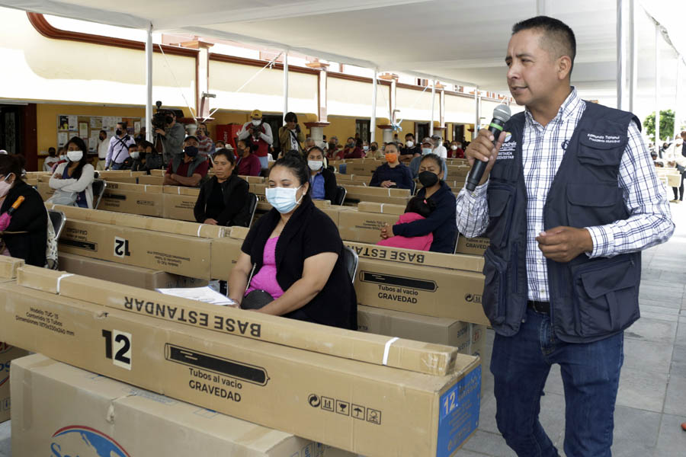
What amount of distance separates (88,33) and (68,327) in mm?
16385

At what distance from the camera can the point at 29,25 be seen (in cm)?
1562

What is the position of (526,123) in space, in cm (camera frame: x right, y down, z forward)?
(59, -34, 212)

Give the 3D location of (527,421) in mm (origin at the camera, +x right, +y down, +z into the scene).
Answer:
(609, 639, 2176)

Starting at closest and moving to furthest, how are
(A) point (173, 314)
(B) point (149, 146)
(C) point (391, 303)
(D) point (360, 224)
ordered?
1. (A) point (173, 314)
2. (C) point (391, 303)
3. (D) point (360, 224)
4. (B) point (149, 146)

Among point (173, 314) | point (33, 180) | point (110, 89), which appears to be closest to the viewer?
point (173, 314)

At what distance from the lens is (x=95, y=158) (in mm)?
17281

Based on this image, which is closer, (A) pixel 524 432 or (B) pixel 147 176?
(A) pixel 524 432

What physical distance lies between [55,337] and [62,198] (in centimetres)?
444

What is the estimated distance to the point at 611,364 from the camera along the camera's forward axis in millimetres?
1942

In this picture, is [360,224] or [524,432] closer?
[524,432]

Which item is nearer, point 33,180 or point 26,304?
point 26,304

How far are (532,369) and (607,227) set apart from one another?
53 cm

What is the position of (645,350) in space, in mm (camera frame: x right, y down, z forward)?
(2175, 878, 4723)

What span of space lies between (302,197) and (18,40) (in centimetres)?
1487

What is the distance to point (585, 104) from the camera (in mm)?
2037

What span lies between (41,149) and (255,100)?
7.61m

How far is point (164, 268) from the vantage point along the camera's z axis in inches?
176

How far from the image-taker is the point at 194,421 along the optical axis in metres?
2.02

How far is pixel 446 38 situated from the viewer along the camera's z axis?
53.6 feet

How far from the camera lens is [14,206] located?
4.48 metres

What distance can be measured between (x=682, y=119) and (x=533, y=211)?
24.9 m

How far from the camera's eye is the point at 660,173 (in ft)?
47.0
